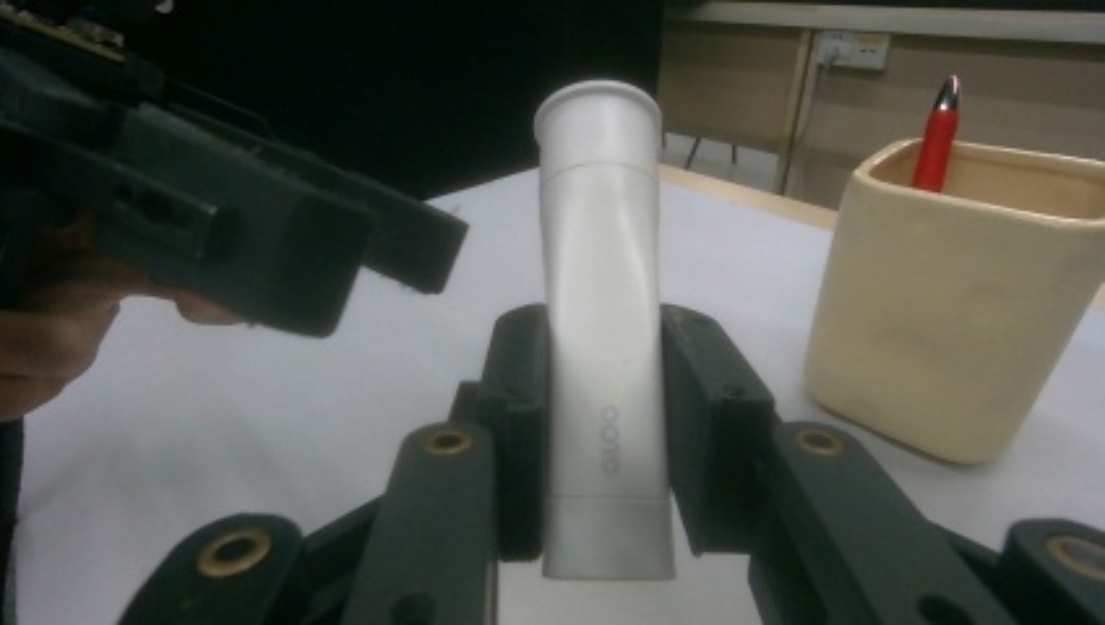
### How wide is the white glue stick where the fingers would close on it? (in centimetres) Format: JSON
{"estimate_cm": 1.5}

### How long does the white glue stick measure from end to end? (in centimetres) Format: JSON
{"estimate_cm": 7.5}

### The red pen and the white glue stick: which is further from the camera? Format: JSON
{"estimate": "red pen"}

